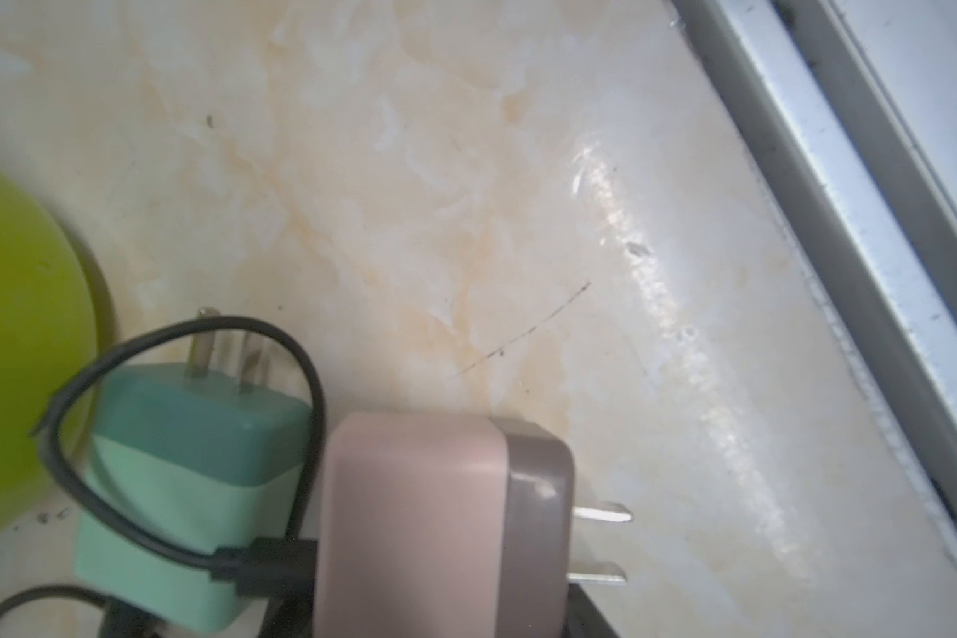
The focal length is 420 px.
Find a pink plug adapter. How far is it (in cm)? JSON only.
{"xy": [444, 577], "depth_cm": 7.0}
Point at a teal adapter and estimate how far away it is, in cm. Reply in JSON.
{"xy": [201, 438], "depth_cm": 8.5}
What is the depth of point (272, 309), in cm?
10.9
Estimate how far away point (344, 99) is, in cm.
10.8
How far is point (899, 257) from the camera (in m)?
0.088
